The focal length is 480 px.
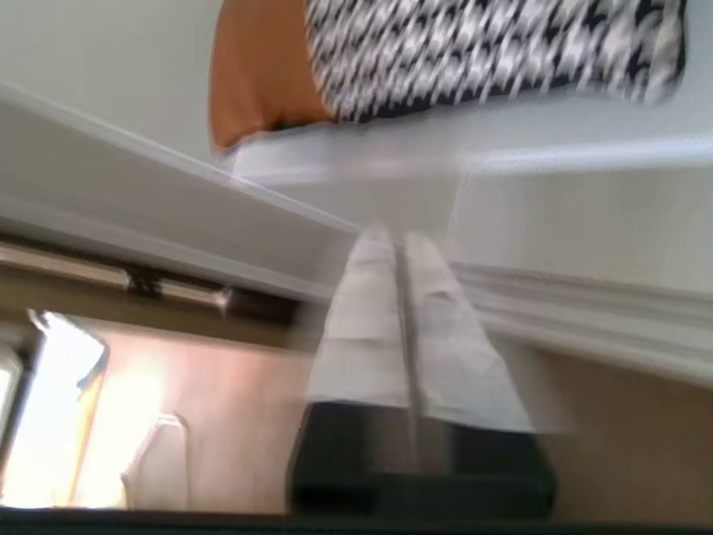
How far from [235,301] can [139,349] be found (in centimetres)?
143.0

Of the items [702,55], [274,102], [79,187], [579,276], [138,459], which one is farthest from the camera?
[138,459]

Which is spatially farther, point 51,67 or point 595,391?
point 595,391

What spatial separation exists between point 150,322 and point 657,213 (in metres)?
0.754

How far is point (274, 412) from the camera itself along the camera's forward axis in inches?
49.92

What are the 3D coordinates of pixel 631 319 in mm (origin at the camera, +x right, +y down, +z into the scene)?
(378, 72, 654)

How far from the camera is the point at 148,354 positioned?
6.422 ft

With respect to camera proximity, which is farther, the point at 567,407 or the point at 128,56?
the point at 567,407

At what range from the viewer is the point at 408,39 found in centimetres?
28.0

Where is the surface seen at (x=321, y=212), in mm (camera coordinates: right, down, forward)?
(-52, -80, 711)

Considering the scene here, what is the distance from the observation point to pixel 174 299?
76.8 centimetres

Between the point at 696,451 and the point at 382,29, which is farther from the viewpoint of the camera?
the point at 696,451

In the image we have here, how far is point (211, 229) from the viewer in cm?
61.6

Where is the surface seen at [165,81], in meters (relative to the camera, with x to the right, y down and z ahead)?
(-0.221, -0.215, 0.549)

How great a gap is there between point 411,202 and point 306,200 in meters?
0.224

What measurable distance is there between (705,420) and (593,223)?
30.1cm

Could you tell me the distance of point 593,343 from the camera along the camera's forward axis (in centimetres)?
68.5

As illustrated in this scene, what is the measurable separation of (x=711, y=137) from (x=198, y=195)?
1.725ft

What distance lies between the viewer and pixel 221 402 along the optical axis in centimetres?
147.2

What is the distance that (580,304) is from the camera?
0.707 m

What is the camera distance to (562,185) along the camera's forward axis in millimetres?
765

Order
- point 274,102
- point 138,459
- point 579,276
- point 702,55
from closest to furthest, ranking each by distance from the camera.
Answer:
point 702,55 → point 274,102 → point 579,276 → point 138,459

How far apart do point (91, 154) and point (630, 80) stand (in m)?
0.518
